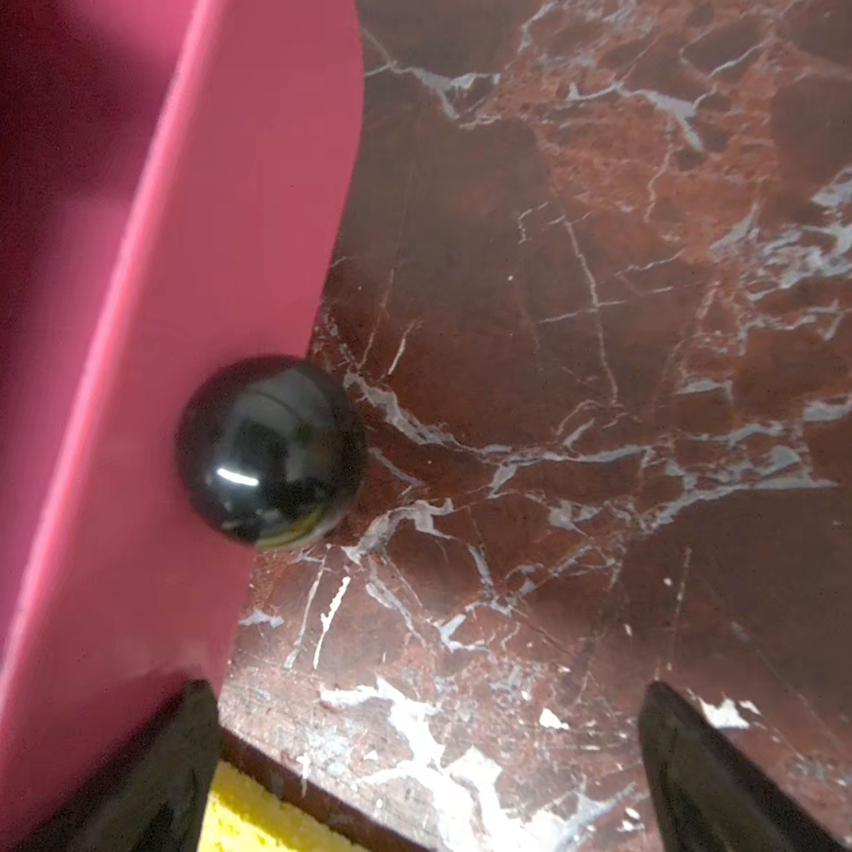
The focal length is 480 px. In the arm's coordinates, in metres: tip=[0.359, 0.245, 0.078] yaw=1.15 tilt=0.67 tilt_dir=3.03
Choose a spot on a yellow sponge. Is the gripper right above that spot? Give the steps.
Yellow sponge: pixel (251, 823)
Spot straight below the gripper: (472, 629)
Gap right in the picture ~ -0.069 m
Gap up in the picture ~ -0.056 m
Picture right, in the arm's axes = (cos(yaw), sin(yaw)) = (cos(1.15), sin(1.15)) = (0.408, 0.913)
Picture up, in the arm's axes = (-sin(yaw), cos(yaw)) = (-0.913, 0.408)
Move = gap right * picture right + gap up * picture up = -0.069 * (0.408, 0.913) + (-0.056) * (-0.913, 0.408) = (0.023, -0.086) m
Goal = tip + move = (0.359, 0.245) + (0.023, -0.086) = (0.382, 0.159) m
Distance to move = sqrt(0.023**2 + (-0.086)**2) = 0.089 m
Lined up (within 0.02 m)? 0.089 >= 0.02, so no
